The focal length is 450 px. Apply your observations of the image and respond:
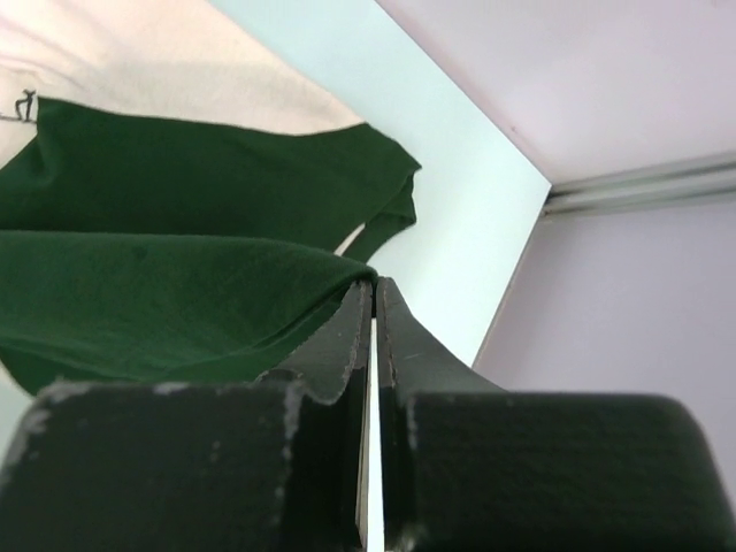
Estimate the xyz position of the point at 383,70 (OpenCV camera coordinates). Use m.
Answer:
(0.010, -0.197, 0.423)

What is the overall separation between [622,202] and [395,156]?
0.254 m

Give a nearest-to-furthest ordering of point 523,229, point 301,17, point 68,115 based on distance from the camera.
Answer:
point 68,115 → point 301,17 → point 523,229

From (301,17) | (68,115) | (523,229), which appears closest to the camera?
(68,115)

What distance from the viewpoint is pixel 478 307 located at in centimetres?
47.6

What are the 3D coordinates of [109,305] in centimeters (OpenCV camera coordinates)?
(-11.5, 1.1, 19.5)

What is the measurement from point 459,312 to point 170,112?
31.4 cm

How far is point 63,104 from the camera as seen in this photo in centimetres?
28.9

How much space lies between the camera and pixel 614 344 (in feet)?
1.362

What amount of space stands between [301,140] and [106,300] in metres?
0.224

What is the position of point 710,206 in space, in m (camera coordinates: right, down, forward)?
(0.307, -0.066, 0.406)

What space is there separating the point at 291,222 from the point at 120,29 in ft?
0.586

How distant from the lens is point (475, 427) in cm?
3.7

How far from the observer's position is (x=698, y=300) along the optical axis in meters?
0.374

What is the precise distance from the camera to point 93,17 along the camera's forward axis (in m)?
0.303

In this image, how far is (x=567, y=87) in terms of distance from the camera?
39.5 centimetres

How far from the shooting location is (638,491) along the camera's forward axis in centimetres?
3.5

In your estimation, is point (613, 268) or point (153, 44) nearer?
point (153, 44)

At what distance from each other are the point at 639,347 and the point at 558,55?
260 millimetres

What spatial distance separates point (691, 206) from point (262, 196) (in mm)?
394

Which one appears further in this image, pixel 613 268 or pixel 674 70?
pixel 613 268

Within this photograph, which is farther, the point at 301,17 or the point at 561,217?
the point at 561,217

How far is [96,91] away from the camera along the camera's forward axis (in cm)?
30.1
